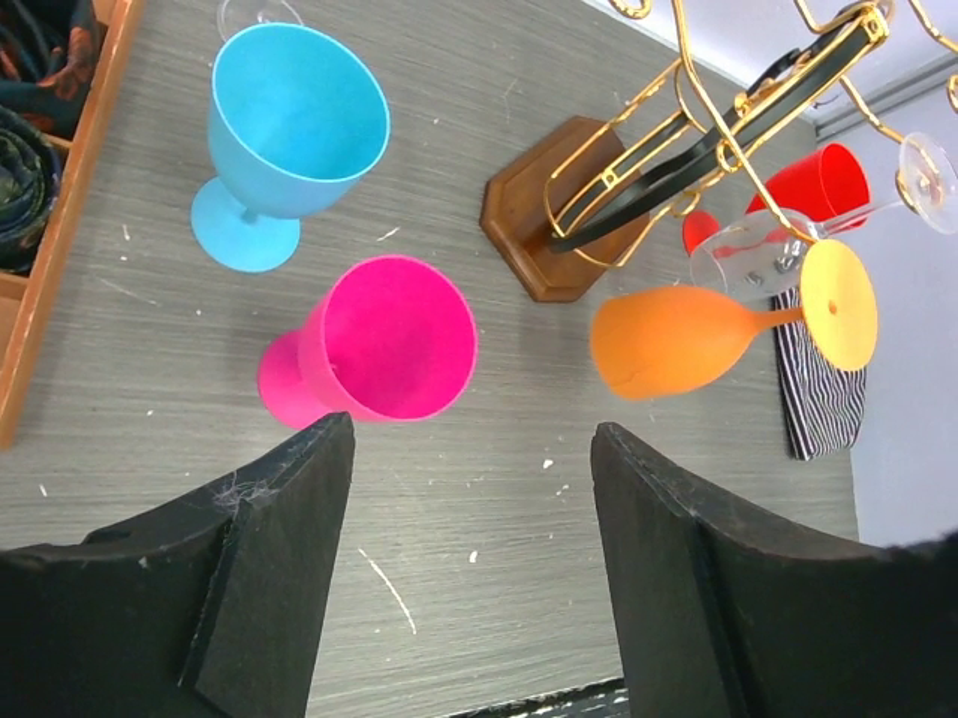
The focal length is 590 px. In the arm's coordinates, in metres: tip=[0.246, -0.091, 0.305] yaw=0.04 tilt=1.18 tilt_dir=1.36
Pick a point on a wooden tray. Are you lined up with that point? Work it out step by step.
Wooden tray: at (24, 298)
Going straight down, the gripper lands at: (255, 470)
Offset right in the image ≈ -0.134 m
Offset up in the image ≈ 0.083 m
Image right, in the arm's axes = (cos(yaw), sin(yaw)) = (cos(0.04), sin(0.04)) = (0.999, 0.040)
Image up, in the arm's axes = (-sin(yaw), cos(yaw)) = (-0.040, 0.999)
Move = offset right × image right + offset up × image up = -0.134 × (0.999, 0.040) + 0.083 × (-0.040, 0.999) = (-0.137, 0.078) m
Target = tip + move = (0.246, -0.091) + (-0.137, 0.078) = (0.109, -0.013) m
Length of the move = √((-0.137)² + 0.078²) = 0.158 m
Lined up (within 0.02 m)? 0.158 ≥ 0.02, so no
